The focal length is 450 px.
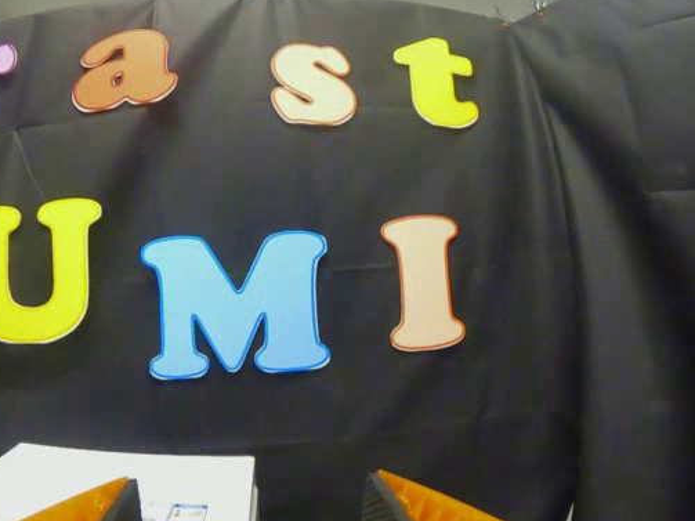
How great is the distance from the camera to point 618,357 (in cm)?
72.8

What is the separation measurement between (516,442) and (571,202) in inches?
24.31

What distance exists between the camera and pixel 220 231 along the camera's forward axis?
0.815 m

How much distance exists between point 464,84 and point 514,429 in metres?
0.921

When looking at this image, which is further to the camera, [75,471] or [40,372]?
[40,372]

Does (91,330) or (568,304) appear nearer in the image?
(91,330)

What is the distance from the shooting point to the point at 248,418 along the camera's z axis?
0.791m

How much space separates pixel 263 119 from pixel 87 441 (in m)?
0.832

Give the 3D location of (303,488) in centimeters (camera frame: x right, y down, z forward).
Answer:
(-6.9, 52.8, 79.8)

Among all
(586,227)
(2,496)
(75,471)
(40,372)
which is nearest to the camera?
(2,496)

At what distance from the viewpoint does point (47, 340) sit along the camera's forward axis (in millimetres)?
692

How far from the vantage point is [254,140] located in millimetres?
855

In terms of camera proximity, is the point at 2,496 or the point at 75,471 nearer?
the point at 2,496

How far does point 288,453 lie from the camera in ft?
2.627

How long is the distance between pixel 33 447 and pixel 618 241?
3.711 feet

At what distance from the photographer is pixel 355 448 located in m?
0.834

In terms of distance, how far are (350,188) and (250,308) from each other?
1.112ft

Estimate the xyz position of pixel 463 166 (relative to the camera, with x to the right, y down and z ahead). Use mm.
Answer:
(270, -241, 967)

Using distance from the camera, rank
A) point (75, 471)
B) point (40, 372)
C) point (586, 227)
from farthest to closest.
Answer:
point (586, 227)
point (40, 372)
point (75, 471)

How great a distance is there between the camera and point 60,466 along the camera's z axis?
1.540ft

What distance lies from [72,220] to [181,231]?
223 millimetres

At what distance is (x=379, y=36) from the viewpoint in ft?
3.200

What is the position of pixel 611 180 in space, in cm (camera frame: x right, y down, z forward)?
(54.5, -19.2, 77.4)
